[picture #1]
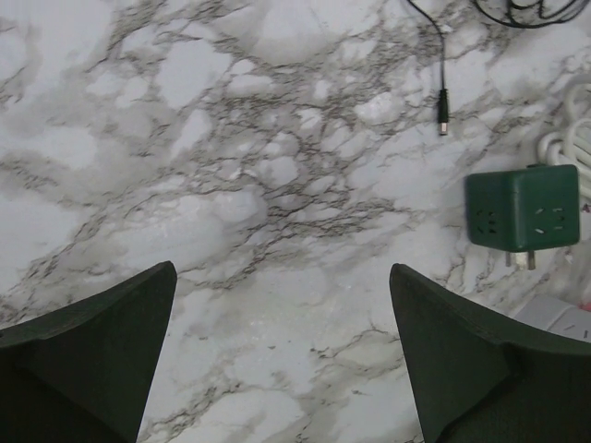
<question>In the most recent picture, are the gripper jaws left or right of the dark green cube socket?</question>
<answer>left</answer>
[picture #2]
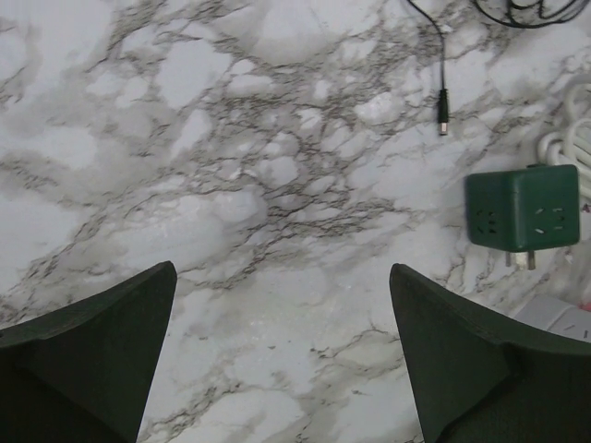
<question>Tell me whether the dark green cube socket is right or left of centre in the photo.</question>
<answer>right</answer>
